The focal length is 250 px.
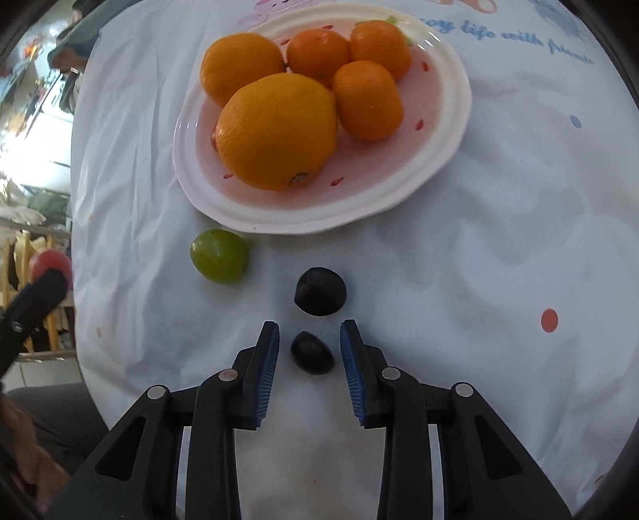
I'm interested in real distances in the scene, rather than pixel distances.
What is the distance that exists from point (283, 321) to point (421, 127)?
0.128 meters

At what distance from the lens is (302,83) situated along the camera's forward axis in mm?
86

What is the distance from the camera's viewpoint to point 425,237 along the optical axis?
10.6 cm

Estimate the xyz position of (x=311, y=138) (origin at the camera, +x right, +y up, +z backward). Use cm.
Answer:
(0.1, 5.4, -9.5)

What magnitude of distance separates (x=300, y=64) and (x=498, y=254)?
0.151 metres

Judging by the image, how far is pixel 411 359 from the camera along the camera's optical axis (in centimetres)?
10.2

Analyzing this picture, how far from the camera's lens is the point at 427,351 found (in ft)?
0.324

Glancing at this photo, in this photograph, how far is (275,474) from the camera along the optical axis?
0.113 metres

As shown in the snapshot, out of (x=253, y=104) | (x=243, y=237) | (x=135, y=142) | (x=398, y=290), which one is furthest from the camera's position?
(x=135, y=142)

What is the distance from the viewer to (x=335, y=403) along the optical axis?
11.3 cm

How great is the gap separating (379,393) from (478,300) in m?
0.063

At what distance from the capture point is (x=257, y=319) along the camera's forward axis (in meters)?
0.132

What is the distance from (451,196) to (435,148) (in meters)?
0.024

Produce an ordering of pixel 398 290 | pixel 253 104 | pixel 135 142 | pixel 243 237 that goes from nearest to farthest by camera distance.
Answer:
pixel 253 104, pixel 398 290, pixel 243 237, pixel 135 142

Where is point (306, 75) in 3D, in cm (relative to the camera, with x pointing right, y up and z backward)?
(-0.2, 11.7, -11.8)

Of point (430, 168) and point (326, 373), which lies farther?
point (326, 373)

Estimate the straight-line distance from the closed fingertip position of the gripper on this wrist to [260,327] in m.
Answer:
0.029

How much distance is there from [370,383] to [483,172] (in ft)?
0.363

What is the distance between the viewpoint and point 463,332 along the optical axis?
93mm

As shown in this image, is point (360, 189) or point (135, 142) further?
point (135, 142)

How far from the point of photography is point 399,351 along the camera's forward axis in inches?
4.12

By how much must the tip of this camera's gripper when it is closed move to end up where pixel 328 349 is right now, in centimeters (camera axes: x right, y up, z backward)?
(0.8, -0.4, 1.4)

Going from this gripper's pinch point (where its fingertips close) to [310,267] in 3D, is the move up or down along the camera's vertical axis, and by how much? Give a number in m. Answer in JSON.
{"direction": "up", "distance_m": 0.036}

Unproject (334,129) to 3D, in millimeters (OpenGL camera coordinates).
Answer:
(11, 62, -100)

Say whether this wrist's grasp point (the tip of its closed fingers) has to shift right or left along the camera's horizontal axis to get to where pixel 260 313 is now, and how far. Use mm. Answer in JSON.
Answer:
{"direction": "left", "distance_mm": 28}

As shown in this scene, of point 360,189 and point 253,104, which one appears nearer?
point 253,104

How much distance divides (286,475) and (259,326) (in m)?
0.099
